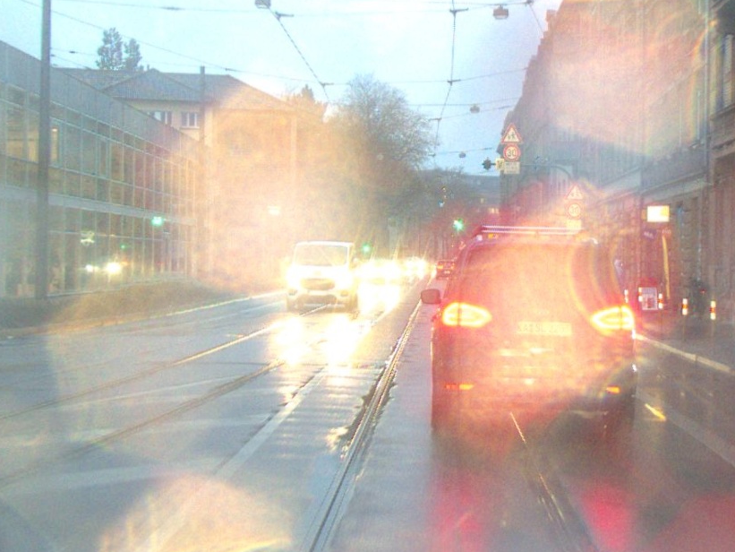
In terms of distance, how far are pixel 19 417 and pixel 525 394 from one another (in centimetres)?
515

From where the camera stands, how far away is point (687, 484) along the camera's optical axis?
11.6 meters

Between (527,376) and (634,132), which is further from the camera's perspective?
(634,132)

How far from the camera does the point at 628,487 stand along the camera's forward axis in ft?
38.3

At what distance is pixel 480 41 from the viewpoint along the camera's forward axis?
52759mm

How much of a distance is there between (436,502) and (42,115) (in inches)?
1437

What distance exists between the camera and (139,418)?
46.3 ft

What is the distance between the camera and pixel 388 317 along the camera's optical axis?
467 inches

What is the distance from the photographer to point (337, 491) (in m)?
11.7

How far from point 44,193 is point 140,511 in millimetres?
37180

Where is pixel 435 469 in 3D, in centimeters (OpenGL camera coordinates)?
(55, -147, -1156)

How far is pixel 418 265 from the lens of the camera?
11854mm

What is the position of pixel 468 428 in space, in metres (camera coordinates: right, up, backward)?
(0.82, -1.18, -11.74)

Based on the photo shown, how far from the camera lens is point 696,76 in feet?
138

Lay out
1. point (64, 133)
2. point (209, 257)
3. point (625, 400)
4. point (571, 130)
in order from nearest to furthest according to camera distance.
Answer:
point (625, 400) < point (64, 133) < point (571, 130) < point (209, 257)

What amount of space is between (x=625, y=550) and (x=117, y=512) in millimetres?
4631

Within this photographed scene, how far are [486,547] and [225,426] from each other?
2974 millimetres

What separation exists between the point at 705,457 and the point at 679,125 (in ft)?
115

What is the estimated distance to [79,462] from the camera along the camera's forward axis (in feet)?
35.2

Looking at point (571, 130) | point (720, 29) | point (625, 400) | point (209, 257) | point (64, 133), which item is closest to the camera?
point (625, 400)

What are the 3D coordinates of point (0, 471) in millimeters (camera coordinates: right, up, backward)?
(-2556, -1303, -10474)

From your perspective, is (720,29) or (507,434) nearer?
(507,434)

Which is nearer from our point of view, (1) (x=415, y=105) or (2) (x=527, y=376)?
(2) (x=527, y=376)
